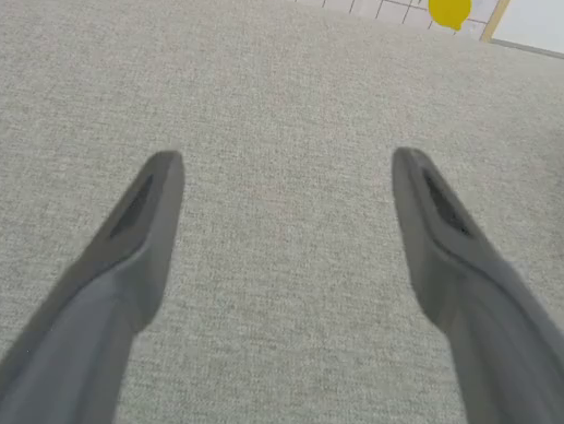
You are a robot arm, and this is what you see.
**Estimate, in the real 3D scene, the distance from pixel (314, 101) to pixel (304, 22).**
~10.6 cm.

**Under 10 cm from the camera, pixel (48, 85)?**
No.

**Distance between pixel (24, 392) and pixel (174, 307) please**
~12.5 cm.

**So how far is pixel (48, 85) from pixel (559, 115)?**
~29.8 cm.

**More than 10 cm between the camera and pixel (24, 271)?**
Yes.

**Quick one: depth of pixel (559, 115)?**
~33.4 cm.

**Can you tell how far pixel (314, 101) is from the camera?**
~28.4 cm.

